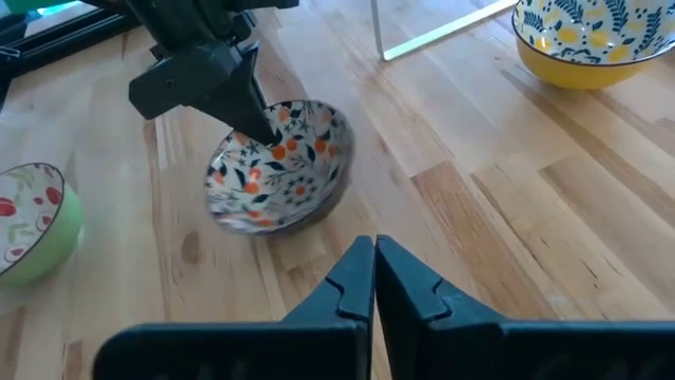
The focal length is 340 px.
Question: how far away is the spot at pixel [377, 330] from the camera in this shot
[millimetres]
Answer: 232 millimetres

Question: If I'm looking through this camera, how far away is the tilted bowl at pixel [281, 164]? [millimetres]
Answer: 293 millimetres

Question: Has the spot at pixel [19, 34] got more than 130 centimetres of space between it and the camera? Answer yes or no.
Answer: no

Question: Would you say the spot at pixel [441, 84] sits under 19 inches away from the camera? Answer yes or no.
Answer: yes

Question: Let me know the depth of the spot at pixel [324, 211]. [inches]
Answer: 11 inches

